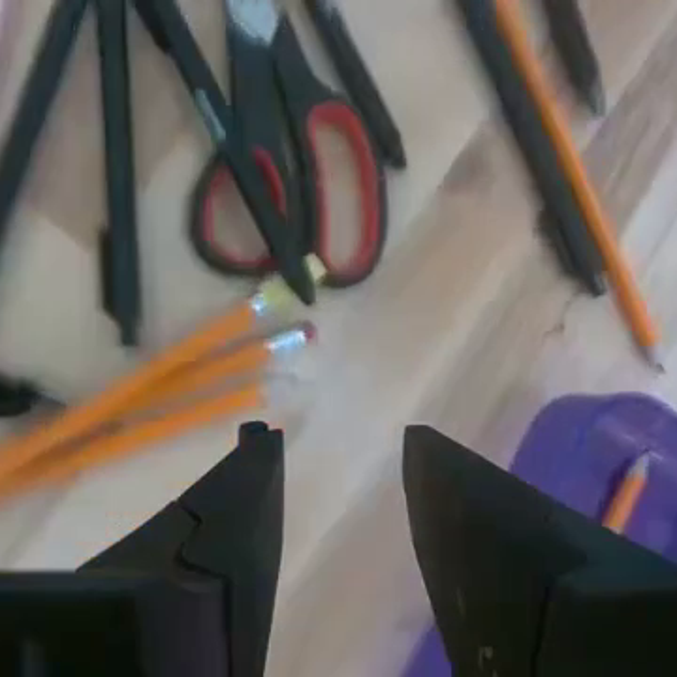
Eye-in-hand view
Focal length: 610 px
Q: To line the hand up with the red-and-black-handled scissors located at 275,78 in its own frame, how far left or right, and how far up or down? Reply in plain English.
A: The alignment correction needed for the red-and-black-handled scissors located at 275,78 in the gripper frame is 0.016 meters to the left and 0.068 meters up.
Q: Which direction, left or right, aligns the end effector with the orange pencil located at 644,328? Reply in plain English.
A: The orange pencil located at 644,328 lies to the gripper's right.
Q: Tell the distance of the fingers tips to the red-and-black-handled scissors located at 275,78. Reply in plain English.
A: From the end effector fingertips to the red-and-black-handled scissors located at 275,78 it is 0.163 meters.
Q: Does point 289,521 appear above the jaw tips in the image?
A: No.
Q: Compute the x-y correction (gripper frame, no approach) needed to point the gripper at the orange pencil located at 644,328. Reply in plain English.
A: To center the orange pencil located at 644,328 on the tool axis, the gripper moves 0.141 meters to the right and 0.030 meters down.
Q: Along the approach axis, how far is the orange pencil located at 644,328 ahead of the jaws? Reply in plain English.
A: The forward offset of the orange pencil located at 644,328 from the gripper's fingertips along the approach axis is 0.150 meters.
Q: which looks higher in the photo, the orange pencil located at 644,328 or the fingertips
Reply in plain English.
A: In the photo, the orange pencil located at 644,328 appears higher than the fingertips.
